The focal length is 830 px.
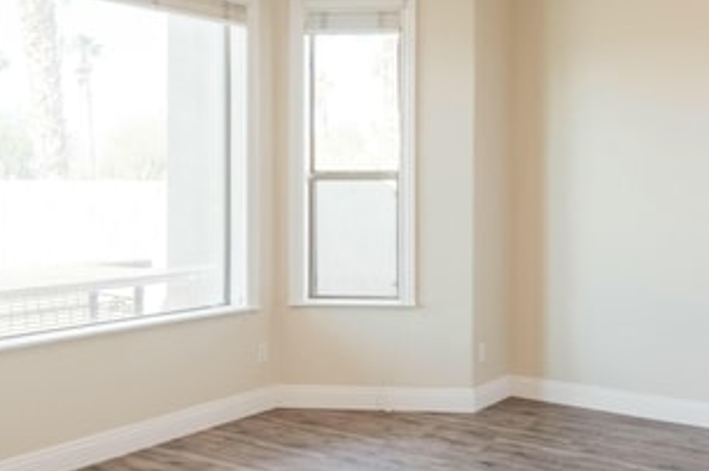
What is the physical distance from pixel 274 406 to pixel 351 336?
0.63 meters

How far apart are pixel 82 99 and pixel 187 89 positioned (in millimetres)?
693

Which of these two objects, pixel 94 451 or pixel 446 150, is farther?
pixel 446 150

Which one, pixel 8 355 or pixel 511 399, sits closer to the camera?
pixel 8 355

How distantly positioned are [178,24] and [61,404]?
216 cm

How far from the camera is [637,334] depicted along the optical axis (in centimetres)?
493

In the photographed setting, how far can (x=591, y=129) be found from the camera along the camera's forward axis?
16.6 ft

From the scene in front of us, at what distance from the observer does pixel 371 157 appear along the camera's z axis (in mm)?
5152

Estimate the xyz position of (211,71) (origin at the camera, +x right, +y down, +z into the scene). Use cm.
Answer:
(-85, -99, 495)

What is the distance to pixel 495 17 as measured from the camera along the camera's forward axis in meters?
5.14

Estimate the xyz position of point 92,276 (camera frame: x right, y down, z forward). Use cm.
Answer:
(-136, 21, 442)

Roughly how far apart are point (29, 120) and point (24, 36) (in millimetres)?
404

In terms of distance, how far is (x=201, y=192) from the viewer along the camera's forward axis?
5.00 metres

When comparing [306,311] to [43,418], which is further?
[306,311]

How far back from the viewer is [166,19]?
15.4ft

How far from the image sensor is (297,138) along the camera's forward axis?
5.14 meters

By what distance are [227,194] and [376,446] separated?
5.69ft

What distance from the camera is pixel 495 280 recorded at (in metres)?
5.26

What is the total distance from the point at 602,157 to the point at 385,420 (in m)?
2.06

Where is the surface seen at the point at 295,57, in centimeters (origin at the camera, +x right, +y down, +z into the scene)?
(-36, -110, 508)

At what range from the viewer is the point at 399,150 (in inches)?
201
